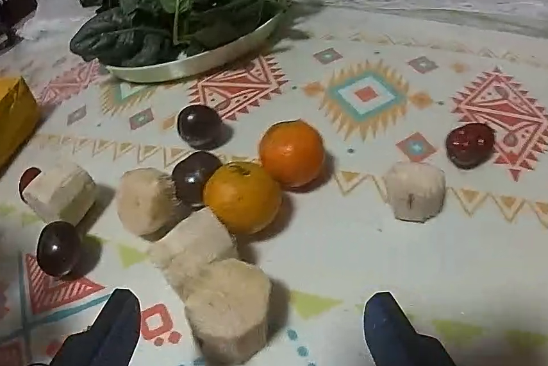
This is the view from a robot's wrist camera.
Operator: the spot where the fruit at (293, 156) is: what camera-relative move (left/right, up/down, forward/back) gets the orange at (243, 197) there? Use centimetres.
Robot: 2.2 cm to the right, then 1.8 cm up, then 1.6 cm forward
Operator: Toward the fruit at (293, 156): must the banana chunk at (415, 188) shift left or right in the frame?
Robot: left
Operator: Is the orange at (243, 197) wider than 5 cm across?
Robot: no
